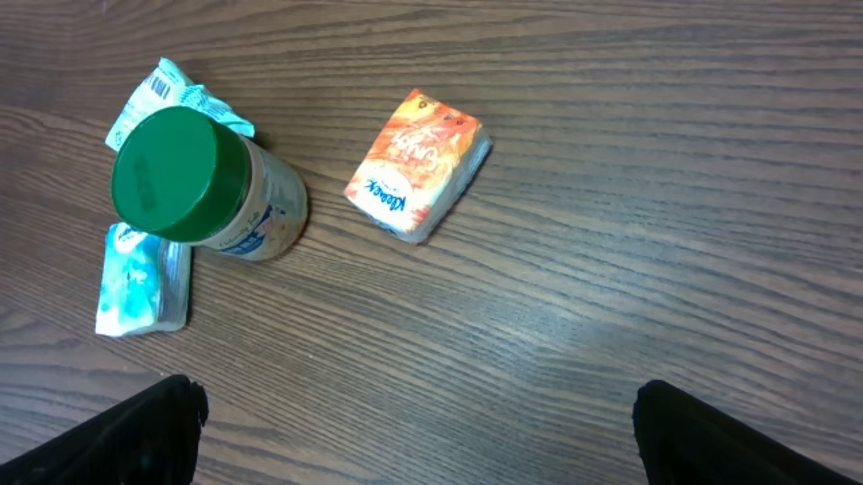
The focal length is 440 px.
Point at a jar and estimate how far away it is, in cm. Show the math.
Position in the image: (205, 193)
Edges: (188, 243), (233, 132)
Apparent size = sqrt((233 - 188)^2 + (243 - 132)^2) = 120 px
True size ≈ 6.0 cm
Depth = focal length * true size / apparent size = 440 * 6.0 / 120 = 22.0 cm
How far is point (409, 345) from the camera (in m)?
0.245
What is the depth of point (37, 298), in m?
0.337
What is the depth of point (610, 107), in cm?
24.2
